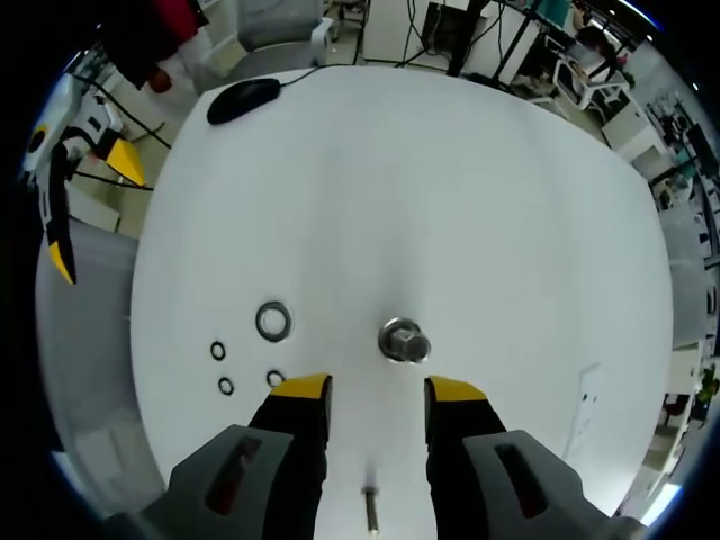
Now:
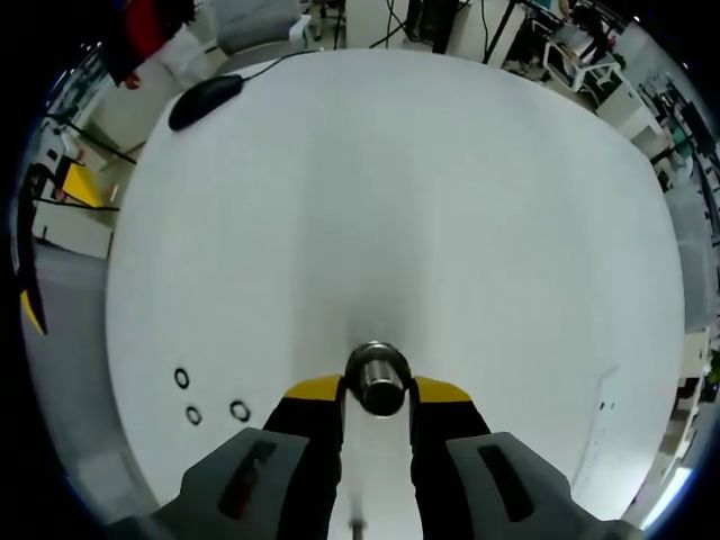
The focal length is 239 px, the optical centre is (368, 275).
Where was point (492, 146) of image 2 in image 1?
[496, 169]
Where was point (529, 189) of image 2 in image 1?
[524, 208]
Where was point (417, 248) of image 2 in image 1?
[431, 251]
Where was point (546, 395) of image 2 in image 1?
[531, 382]
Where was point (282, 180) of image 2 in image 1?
[320, 185]
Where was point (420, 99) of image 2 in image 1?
[437, 122]
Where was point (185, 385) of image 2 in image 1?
[213, 361]
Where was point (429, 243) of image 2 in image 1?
[440, 248]
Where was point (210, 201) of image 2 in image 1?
[250, 196]
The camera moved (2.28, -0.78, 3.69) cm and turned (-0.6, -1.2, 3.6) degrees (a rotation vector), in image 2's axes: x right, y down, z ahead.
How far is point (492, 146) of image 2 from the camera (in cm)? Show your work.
In image 1: (496, 169)
Lens distortion: too large to triangulate
Depth ≈ 18.6 cm
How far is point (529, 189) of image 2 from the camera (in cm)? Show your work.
In image 1: (524, 208)
Lens distortion: too large to triangulate
Depth ≈ 17.9 cm
